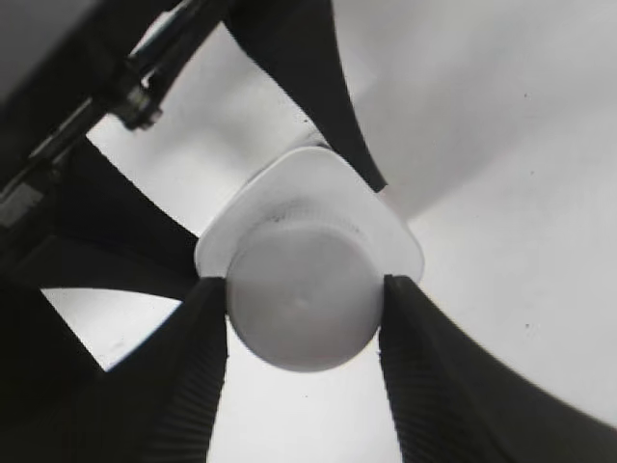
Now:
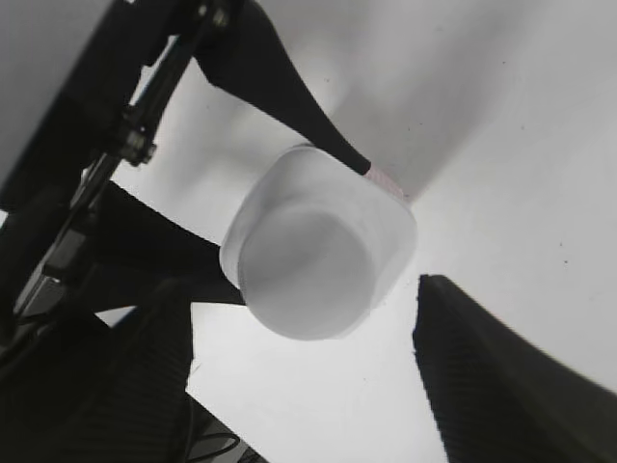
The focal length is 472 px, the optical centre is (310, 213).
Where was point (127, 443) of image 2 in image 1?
on the gripper
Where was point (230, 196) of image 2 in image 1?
[207, 176]
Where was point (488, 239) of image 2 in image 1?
[463, 278]
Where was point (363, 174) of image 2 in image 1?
[378, 191]
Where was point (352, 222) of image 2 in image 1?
[369, 249]
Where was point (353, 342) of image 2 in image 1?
hidden
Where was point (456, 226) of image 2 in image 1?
[435, 258]
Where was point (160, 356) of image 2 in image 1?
on the gripper
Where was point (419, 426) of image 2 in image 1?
[351, 451]
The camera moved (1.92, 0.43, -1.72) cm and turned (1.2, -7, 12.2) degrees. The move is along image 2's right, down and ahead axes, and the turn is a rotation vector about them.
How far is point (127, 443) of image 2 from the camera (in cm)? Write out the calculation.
Same point in image 1: it moves with the camera, so can't triangulate
Estimated depth: about 8.1 cm
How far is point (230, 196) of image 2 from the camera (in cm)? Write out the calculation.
Same point in image 1: (207, 176)
Lens distortion: small
With the camera's turn undone = (207, 176) rotated by (-1.2, 7, -12.2) degrees = (261, 203)
Parallax in x = 261 - 230 = 31 px
Pixels from centre = 261 - 310 = -49 px
Depth = (focal length * move right - pixels from centre * move ahead) / parallax = (472 * 1.92 - (-49) * (-1.72)) / 31 = (906.24 - 84.28) / 31 = 821.96 / 31 = 26.5 cm
